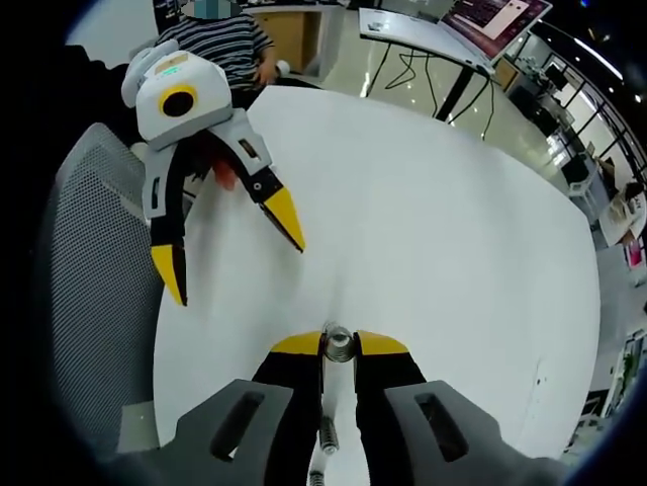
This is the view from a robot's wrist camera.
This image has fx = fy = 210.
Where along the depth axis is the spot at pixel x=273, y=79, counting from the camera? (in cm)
63.2

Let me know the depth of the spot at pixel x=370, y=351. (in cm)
8.3

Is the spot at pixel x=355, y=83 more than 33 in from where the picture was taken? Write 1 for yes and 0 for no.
1

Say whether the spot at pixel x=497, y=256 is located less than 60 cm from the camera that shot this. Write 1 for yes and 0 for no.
1

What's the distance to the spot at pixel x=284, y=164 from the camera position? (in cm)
26.3

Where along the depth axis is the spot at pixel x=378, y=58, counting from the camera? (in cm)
193.2

